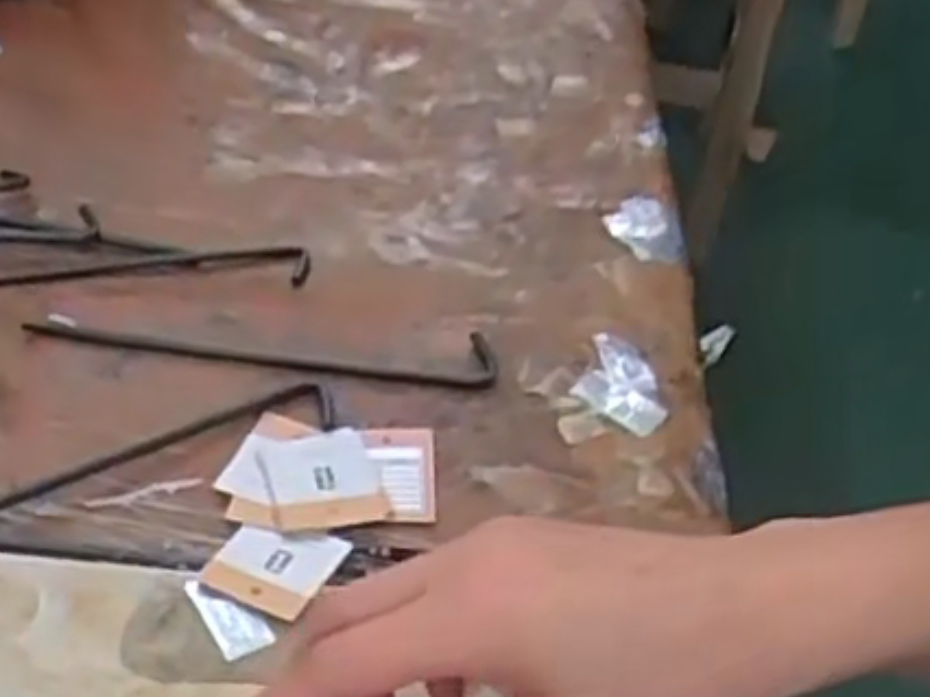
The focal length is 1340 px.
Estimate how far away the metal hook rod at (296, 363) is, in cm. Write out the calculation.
Endpoints: (29, 333), (496, 354)
Real size: about 21.3 cm
Apparent size = sqrt((496 - 29)^2 + (354 - 333)^2) = 467 px
Depth = focal length * real size / apparent size = 1340 * 21.3 / 467 = 61.1 cm
